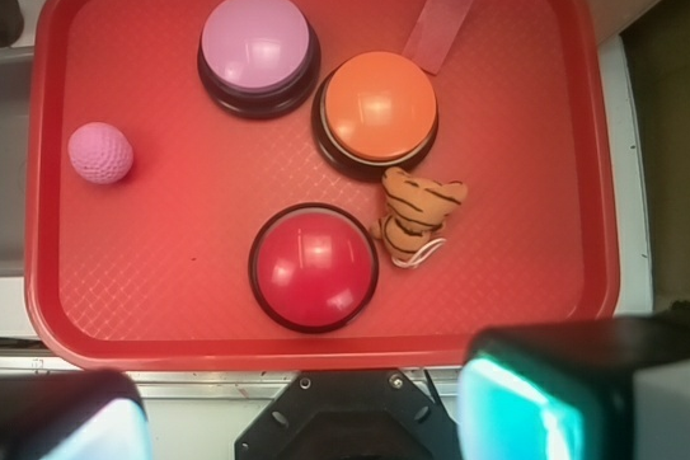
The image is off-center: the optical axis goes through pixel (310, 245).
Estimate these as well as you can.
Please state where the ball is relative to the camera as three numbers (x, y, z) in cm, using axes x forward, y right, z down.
(26.5, -13.5, -6.0)
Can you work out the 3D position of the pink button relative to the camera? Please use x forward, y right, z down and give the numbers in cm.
(26.8, -3.5, -12.4)
